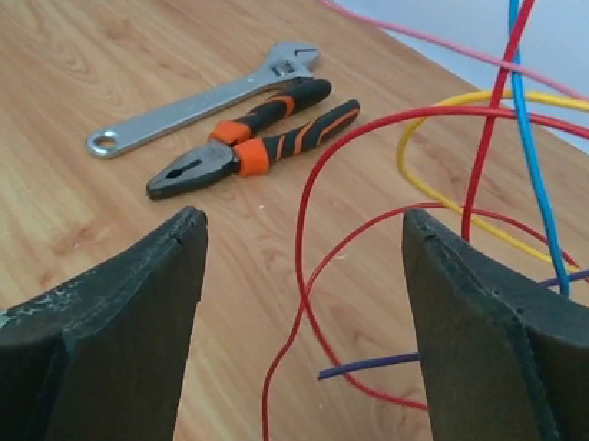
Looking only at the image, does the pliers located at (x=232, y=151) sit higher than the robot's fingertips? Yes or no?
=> yes
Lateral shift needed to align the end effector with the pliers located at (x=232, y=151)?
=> 0.046 m left
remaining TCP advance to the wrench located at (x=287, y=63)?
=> around 0.313 m
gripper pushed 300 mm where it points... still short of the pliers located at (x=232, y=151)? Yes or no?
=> no
